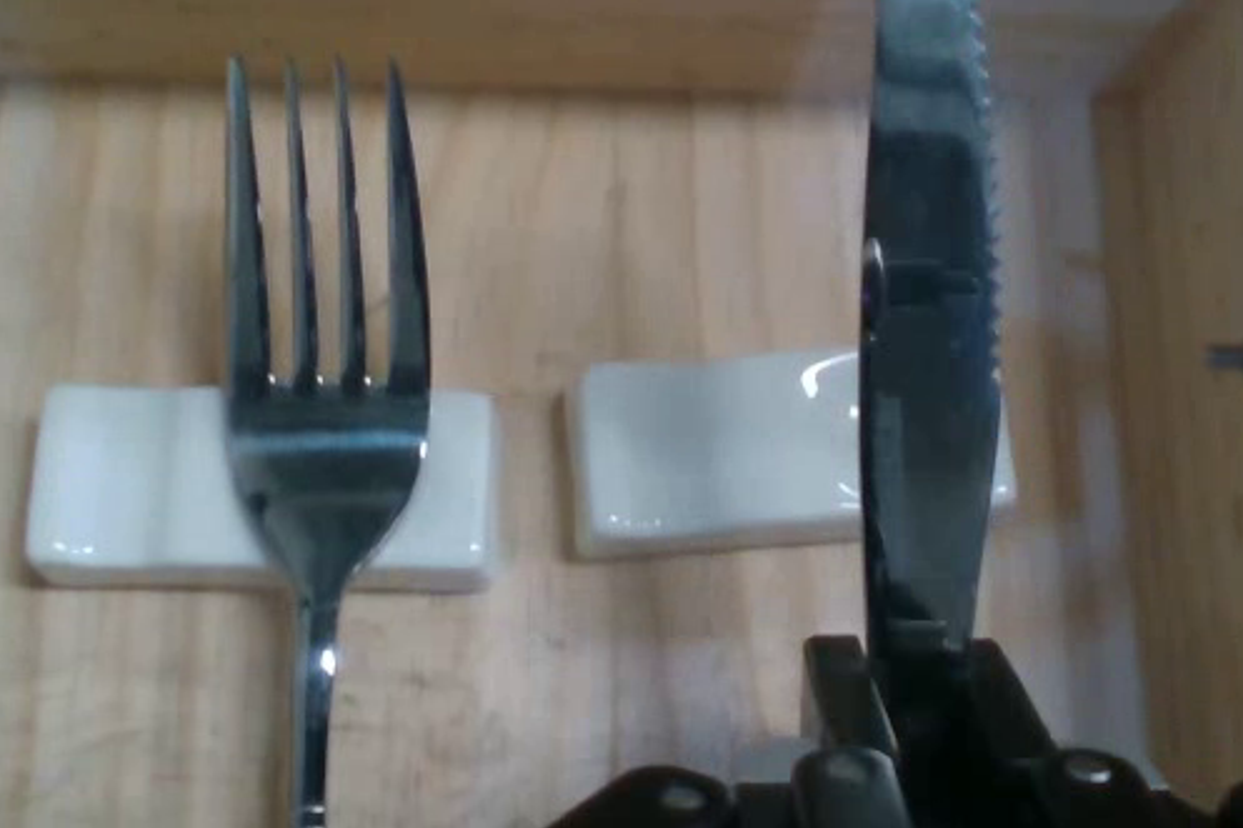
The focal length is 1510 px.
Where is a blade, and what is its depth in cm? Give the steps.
Position in the image: (926, 358)
Opposite edges: (866, 263), (994, 263)
Apparent size = 994 - 866 = 128 px
True size: about 1.4 cm
Distance = focal length * true size / apparent size = 1510 * 1.4 / 128 = 16.5 cm
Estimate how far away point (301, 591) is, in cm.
24.7
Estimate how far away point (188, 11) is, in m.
0.263
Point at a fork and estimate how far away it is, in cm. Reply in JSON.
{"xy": [326, 454], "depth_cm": 24.8}
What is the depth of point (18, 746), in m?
0.255
